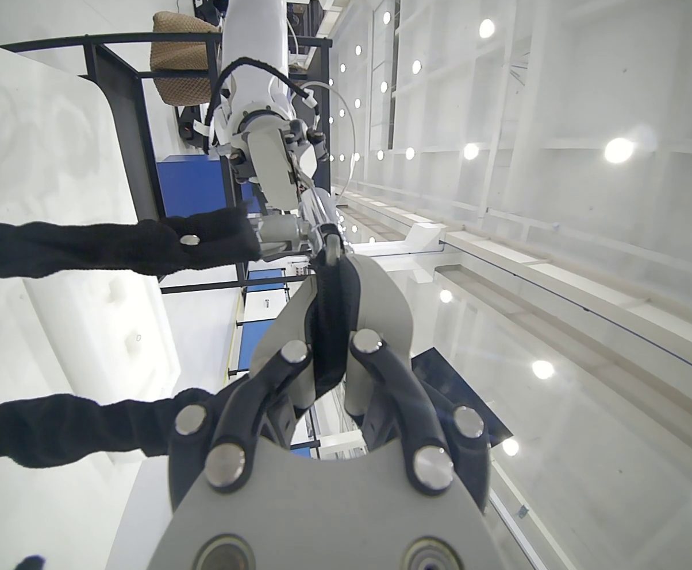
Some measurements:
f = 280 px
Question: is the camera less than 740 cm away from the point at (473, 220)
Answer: yes

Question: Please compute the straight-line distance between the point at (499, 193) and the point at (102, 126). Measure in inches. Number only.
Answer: 196.0

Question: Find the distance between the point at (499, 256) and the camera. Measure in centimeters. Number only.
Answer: 399.0

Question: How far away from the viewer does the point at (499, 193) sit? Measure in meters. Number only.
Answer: 4.313

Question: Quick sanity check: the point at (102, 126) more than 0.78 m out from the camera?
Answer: no

